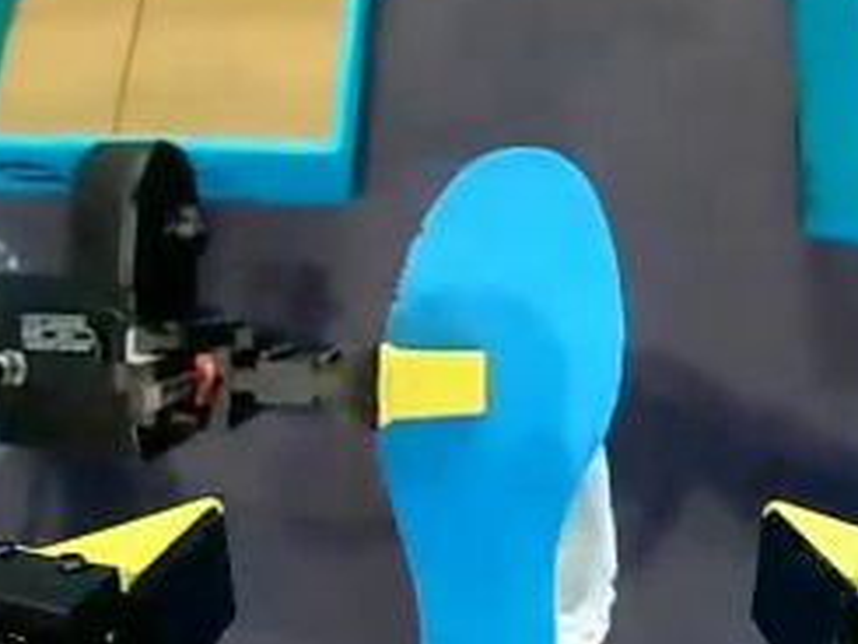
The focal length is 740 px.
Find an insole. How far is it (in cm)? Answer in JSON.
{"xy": [513, 264], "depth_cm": 26.5}
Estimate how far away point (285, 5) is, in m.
0.617
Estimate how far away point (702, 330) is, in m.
0.621
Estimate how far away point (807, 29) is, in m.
0.653
